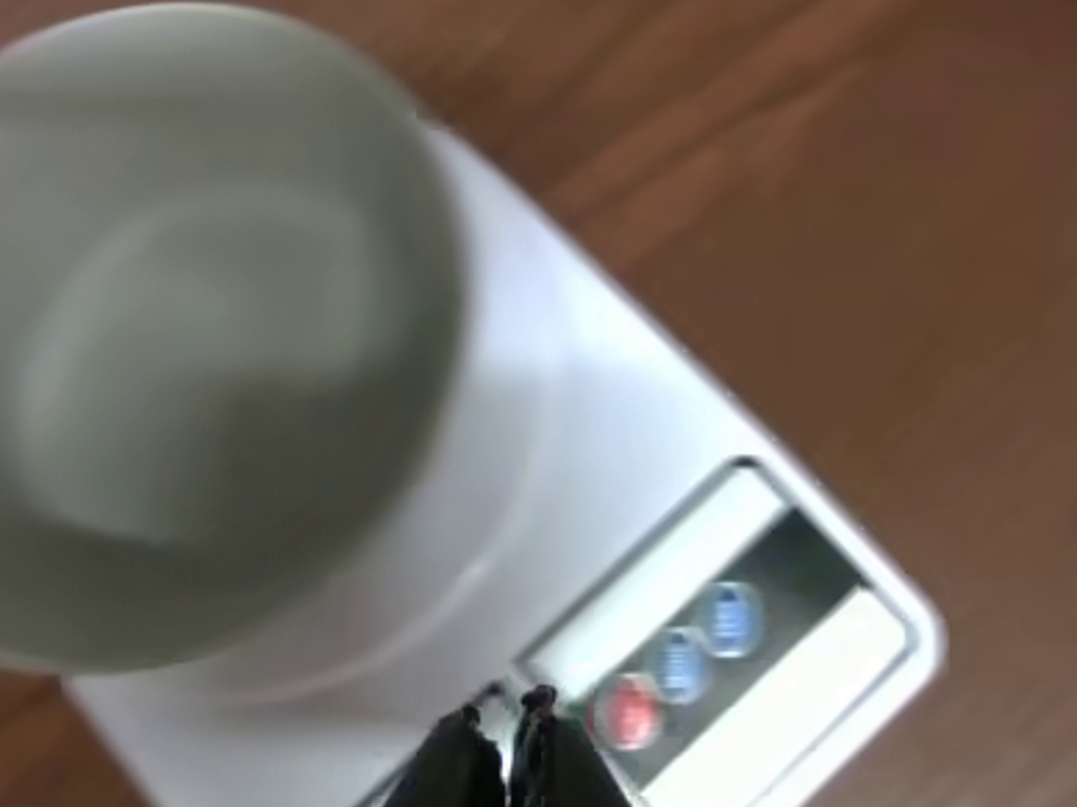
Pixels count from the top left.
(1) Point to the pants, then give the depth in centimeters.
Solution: The camera can't see the pants from here.
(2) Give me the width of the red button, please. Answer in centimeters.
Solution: It measures about 1.5 centimeters.
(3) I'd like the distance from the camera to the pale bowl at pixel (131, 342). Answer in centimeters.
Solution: Estimated at 19.8 centimeters.
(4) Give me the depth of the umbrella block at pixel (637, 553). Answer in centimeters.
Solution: I don't see any umbrella block in this image.
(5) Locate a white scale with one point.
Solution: (534, 481)
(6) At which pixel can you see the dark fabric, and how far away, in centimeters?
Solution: No dark fabric in view, so I can't say.
